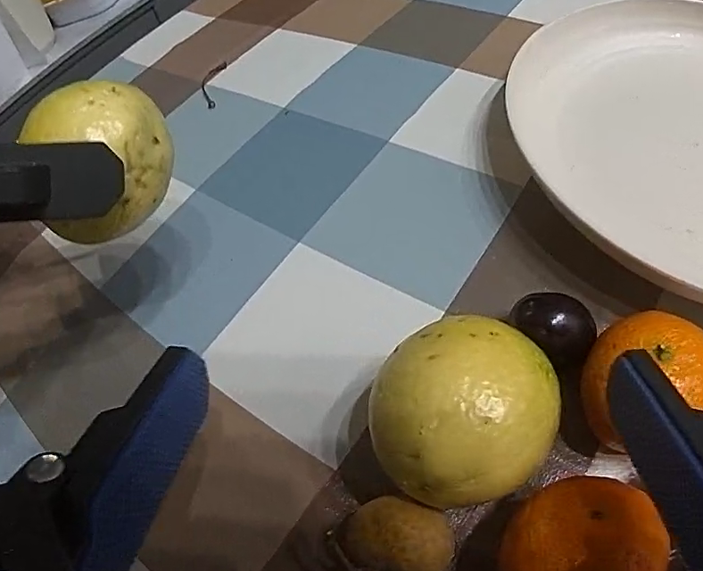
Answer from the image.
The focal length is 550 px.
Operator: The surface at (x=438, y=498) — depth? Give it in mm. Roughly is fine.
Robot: Approximately 122 mm
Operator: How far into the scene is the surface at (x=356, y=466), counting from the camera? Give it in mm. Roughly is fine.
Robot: Approximately 160 mm
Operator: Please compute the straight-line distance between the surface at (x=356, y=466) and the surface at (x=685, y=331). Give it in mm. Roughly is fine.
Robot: Approximately 102 mm
